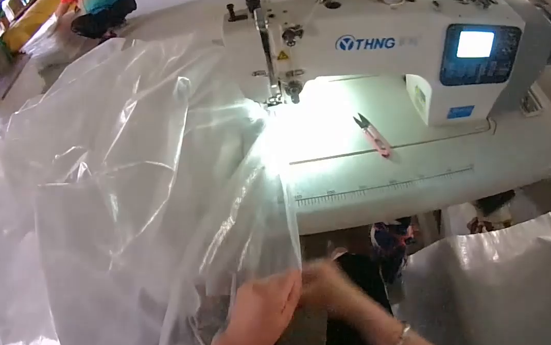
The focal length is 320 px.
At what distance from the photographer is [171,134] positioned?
0.450 m

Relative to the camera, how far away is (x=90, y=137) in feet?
1.639

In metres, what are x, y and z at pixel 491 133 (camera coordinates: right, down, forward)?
(0.397, -0.061, 0.476)

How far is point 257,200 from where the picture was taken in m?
0.462

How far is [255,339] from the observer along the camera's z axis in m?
0.329

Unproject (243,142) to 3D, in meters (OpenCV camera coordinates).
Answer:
(-0.053, -0.050, 0.529)

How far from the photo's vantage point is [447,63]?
376 millimetres

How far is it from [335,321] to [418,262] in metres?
0.456

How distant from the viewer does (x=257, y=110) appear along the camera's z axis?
574 mm

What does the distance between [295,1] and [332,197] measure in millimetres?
287

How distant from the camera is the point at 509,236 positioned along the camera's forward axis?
66.1 centimetres

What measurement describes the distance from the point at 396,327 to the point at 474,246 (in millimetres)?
459

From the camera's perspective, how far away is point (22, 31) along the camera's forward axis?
191.7 cm

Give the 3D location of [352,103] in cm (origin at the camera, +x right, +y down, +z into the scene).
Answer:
(14.0, -12.2, 55.2)

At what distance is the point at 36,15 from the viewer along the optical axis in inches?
75.92

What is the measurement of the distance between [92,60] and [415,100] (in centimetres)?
66.0
